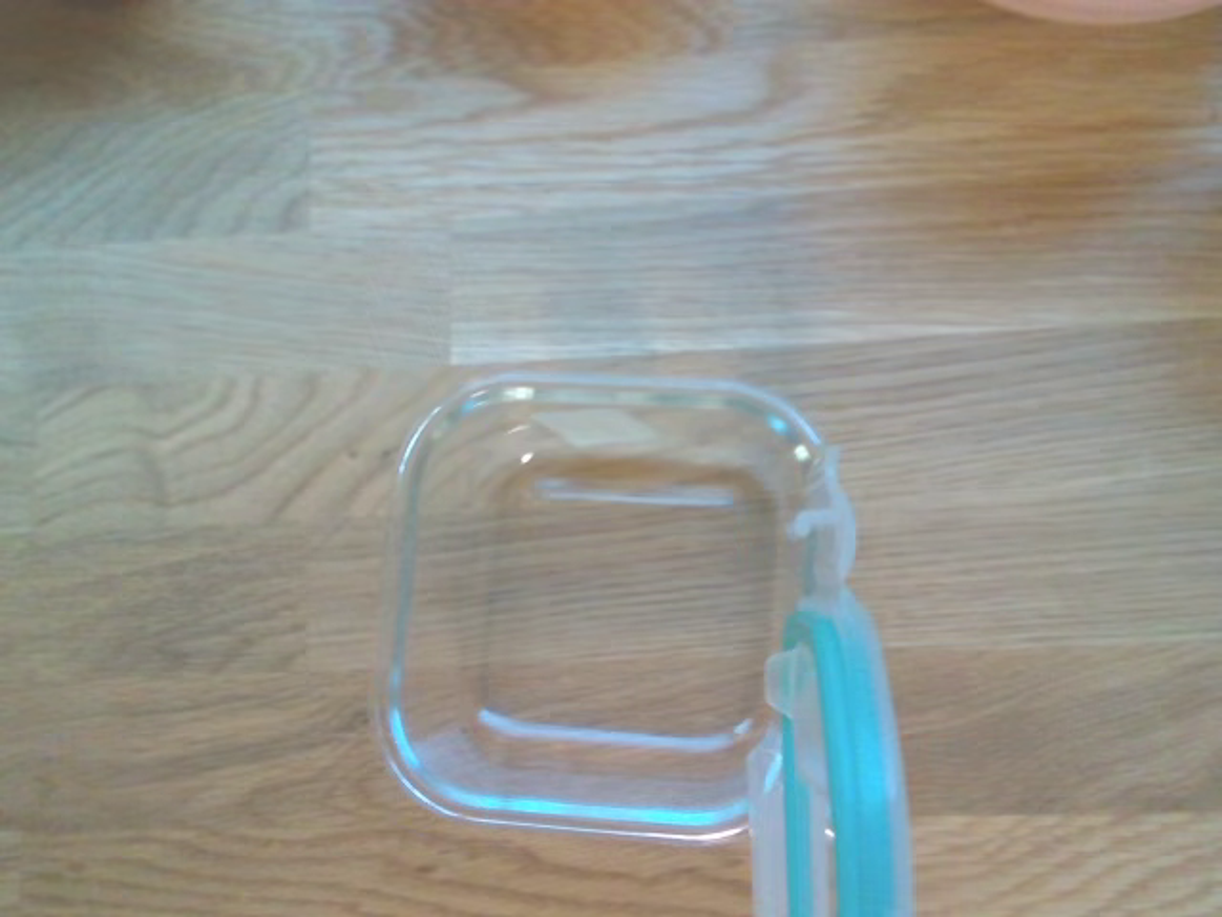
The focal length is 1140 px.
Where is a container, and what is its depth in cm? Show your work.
Pixel: (631, 648)
Opposite edges: (643, 379), (643, 835)
Span in the image = 835 − 379 = 456 px
Physical span ≈ 14.7 cm
Distance = focal length × physical span ÷ span in the image = 1140 × 14.7 ÷ 456 = 36.8 cm
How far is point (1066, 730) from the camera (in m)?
0.36
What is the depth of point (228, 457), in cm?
40.3
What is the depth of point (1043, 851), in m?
0.36
